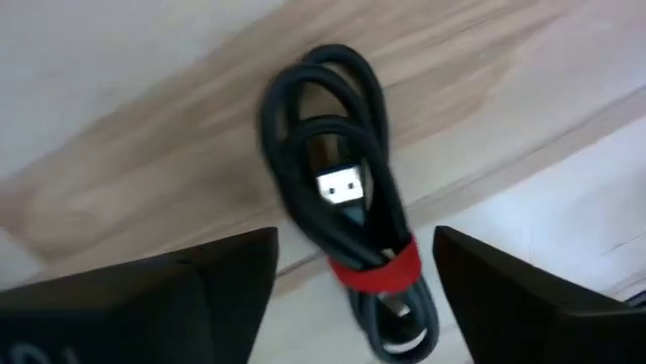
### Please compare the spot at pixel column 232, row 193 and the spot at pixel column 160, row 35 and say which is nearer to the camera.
Comparing the spot at pixel column 232, row 193 and the spot at pixel column 160, row 35, the smaller distance from the camera belongs to the spot at pixel column 160, row 35.

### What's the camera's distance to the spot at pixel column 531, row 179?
Looking through the camera, the spot at pixel column 531, row 179 is about 6.3 inches away.

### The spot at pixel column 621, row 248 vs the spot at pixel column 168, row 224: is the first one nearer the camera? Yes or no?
no

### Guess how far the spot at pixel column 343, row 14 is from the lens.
The depth at the spot at pixel column 343, row 14 is 4.2 inches.

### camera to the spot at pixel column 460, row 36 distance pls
From where the picture was taken, the spot at pixel column 460, row 36 is about 4.7 inches away.

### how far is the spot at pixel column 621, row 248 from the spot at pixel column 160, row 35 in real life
The segment joining the spot at pixel column 160, row 35 and the spot at pixel column 621, row 248 has a length of 10.8 inches.

